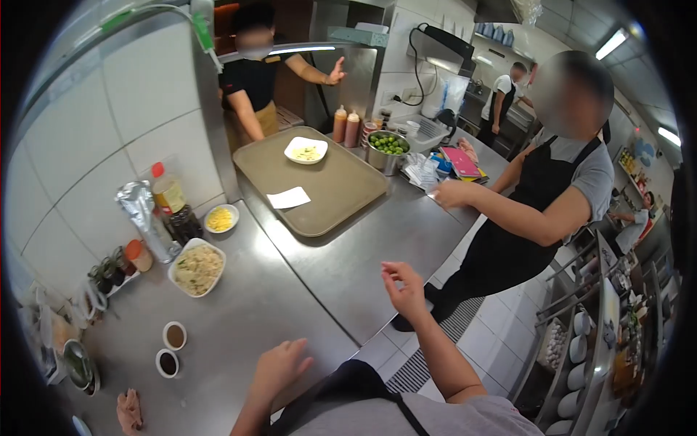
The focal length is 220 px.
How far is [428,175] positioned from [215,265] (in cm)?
78.9

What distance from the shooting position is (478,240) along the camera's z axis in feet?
3.192

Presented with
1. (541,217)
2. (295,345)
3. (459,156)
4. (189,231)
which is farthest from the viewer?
(459,156)

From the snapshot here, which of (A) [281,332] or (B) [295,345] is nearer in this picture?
(B) [295,345]

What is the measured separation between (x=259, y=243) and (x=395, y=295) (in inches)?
16.22

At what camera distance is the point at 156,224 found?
0.435 m

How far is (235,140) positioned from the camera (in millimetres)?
1138

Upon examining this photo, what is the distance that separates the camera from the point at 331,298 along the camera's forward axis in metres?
0.531

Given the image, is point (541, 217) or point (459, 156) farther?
point (459, 156)

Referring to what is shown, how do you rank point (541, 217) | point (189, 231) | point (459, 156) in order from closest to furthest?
point (541, 217), point (189, 231), point (459, 156)

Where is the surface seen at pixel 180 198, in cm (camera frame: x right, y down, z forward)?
(-44.3, -5.4, 46.4)

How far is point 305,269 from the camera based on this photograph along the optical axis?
0.568 metres

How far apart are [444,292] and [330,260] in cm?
88.3

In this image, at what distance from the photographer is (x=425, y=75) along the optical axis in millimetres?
936

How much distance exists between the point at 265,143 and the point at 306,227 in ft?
1.474

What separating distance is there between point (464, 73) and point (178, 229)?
1180 mm

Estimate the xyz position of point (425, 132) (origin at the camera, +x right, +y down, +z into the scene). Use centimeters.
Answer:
(41.9, -47.5, 111.2)

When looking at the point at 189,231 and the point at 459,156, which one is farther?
the point at 459,156

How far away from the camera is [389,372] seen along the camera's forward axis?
1.124 m

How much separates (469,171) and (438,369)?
91.7cm

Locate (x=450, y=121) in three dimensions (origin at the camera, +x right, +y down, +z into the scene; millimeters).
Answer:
(582, -556, 1098)

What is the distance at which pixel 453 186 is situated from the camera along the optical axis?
59.4 centimetres

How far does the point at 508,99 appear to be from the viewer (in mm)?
1993
